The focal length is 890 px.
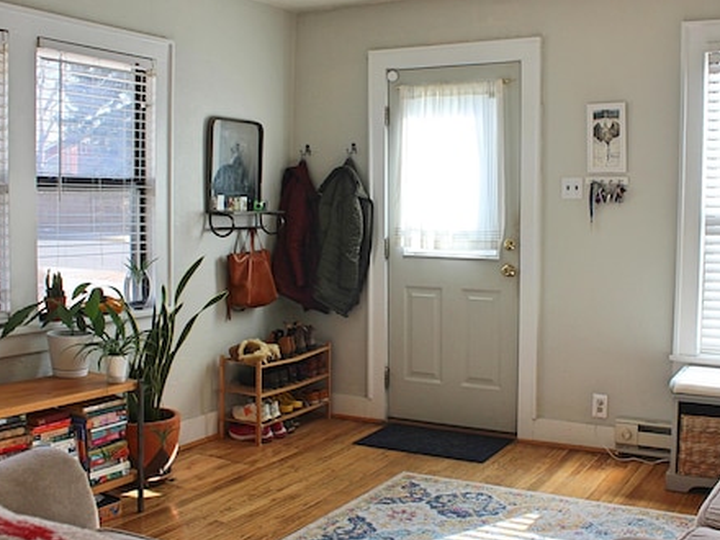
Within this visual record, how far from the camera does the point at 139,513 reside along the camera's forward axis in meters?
3.79

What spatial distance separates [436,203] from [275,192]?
0.99 m

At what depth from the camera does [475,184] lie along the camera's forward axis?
4.90 m

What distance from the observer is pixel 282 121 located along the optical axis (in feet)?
17.7

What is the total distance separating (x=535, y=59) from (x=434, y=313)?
1.52 meters

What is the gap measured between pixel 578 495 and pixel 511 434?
0.97m

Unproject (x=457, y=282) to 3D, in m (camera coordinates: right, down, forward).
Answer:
(0.55, 0.07, 5.00)

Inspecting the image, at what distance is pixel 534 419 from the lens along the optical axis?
4822 mm

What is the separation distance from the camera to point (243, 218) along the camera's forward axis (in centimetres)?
508

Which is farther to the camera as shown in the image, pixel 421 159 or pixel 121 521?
pixel 421 159

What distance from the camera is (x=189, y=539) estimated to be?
11.5 feet

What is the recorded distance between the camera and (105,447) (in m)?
3.74

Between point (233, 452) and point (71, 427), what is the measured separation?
1.23 m

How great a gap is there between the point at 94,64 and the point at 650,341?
9.93ft

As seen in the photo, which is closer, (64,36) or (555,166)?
(64,36)

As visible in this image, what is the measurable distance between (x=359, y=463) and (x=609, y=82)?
2.33m

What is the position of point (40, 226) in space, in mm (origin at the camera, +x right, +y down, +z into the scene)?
(-1380, -189, 3896)

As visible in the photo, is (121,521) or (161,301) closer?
(121,521)

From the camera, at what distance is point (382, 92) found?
5.14 meters

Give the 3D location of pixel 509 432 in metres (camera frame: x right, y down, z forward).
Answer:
(0.84, 0.91, 4.94)

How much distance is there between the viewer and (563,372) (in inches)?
187
